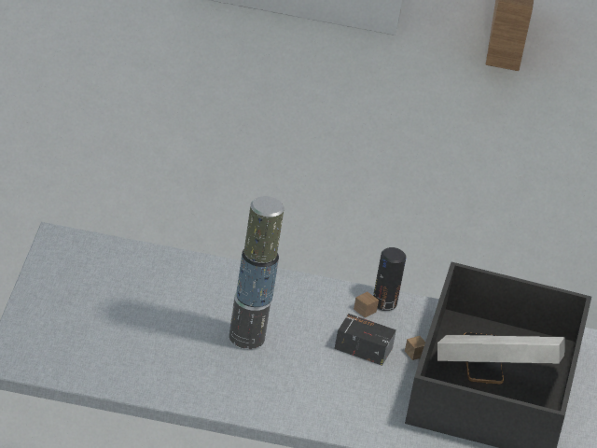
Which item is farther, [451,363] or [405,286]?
[405,286]

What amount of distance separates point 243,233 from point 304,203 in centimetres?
24.8

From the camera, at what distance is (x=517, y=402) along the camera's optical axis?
4416mm

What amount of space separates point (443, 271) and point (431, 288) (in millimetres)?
95

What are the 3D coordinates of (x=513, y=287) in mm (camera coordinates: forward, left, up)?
(4746, -447, -133)

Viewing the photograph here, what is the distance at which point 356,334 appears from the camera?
15.201ft

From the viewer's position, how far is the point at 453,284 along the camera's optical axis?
188.06 inches

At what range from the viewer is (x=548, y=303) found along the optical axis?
15.577 ft

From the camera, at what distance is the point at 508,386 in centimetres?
463.7

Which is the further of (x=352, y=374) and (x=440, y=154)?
(x=440, y=154)

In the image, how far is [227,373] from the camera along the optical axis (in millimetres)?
4561

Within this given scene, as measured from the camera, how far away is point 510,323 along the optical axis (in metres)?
4.80

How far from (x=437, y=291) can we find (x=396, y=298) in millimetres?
1527

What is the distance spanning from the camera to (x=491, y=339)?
4.62m

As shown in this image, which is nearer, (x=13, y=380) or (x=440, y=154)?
(x=13, y=380)

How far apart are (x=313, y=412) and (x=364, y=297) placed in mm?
357

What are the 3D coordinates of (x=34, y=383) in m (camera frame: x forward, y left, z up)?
(4.464, 0.516, -0.311)
